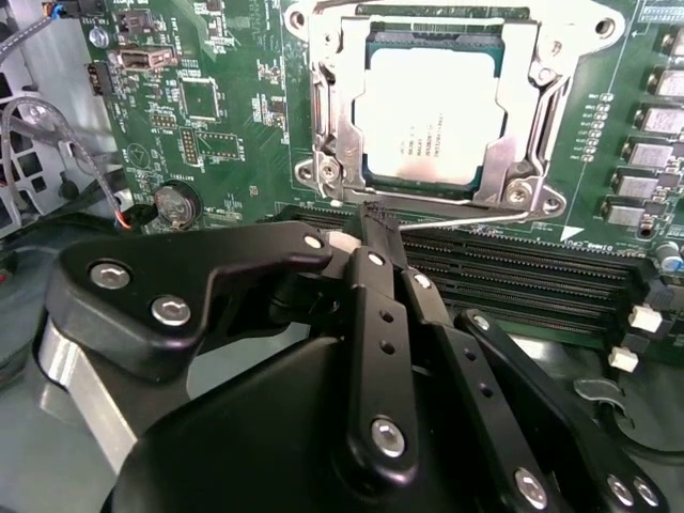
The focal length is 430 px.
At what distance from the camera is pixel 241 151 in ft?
0.586

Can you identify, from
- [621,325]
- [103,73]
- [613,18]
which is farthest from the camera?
[103,73]

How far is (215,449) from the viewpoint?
59mm

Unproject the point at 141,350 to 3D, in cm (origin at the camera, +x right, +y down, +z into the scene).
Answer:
(-3.2, 1.6, 6.8)

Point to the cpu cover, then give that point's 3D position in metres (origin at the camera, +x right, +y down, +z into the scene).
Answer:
[531,102], at (0.059, -0.047, 0.130)

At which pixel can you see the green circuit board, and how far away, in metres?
(215, 107), 0.171 metres

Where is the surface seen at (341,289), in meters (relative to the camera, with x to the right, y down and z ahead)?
(0.000, 0.010, 0.115)

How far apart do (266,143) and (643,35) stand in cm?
12.9

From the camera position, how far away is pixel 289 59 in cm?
15.1

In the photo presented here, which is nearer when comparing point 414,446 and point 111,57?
point 414,446

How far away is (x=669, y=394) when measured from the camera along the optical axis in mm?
161

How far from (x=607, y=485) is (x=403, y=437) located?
0.044 metres

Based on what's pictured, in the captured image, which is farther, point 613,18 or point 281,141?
point 281,141

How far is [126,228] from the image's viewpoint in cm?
19.8

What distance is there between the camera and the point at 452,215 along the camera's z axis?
0.534 ft

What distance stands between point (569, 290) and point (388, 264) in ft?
0.277

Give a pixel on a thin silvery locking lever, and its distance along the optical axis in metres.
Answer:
(454, 221), 0.164 metres

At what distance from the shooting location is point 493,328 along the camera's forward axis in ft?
0.398

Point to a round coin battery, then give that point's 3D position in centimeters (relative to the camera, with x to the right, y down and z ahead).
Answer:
(173, 199), at (-7.8, -2.5, 19.7)

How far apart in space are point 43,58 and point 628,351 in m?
0.282

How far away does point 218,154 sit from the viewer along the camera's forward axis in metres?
0.183
